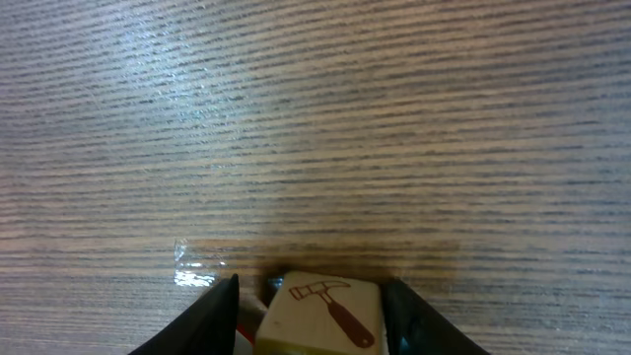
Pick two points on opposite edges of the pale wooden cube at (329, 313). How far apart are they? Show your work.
Actual size ≈ 3.0 cm
Endpoints: (267, 313), (381, 313)
Size in pixels = 381 - 267 = 114 px
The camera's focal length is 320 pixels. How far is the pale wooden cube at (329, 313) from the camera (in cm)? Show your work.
Distance = focal length × actual size / size in pixels = 320 × 3.0 / 114 = 8.4 cm
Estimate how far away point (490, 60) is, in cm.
7.8
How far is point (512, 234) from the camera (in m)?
0.086
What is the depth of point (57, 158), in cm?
11.0
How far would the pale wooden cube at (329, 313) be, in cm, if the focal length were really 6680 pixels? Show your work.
Distance = focal length × actual size / size in pixels = 6680 × 3.0 / 114 = 175.8 cm
